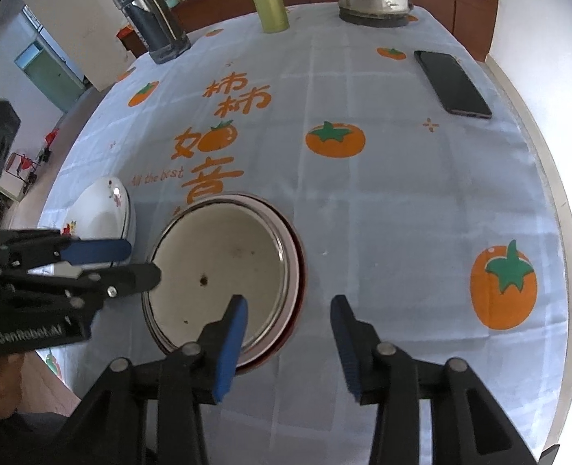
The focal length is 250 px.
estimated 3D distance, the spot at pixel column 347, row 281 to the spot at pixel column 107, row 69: 4164 mm
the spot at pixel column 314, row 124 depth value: 265 mm
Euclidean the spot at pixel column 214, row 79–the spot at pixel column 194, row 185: 236 mm
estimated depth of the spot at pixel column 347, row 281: 193 mm
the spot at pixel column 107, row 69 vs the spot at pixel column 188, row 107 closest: The spot at pixel column 188, row 107
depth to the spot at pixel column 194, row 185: 271 mm
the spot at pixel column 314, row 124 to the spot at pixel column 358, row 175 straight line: 87 mm
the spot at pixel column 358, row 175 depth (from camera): 227 mm
